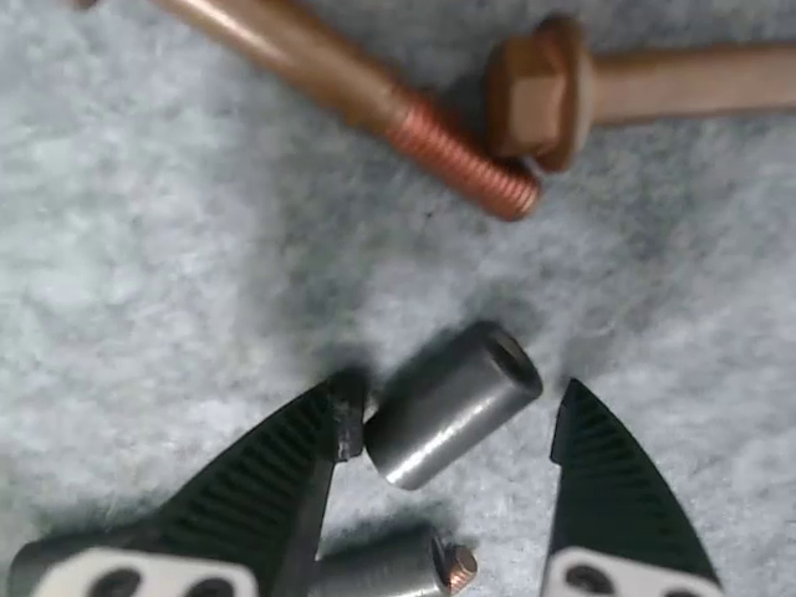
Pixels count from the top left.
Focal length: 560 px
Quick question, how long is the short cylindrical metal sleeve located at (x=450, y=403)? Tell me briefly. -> Estimated 3.7 cm.
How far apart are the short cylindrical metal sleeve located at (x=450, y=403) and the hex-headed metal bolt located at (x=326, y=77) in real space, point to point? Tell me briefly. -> It comes to 6.0 cm.
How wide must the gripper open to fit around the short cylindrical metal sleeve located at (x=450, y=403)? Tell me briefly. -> Maybe 2.1 cm.
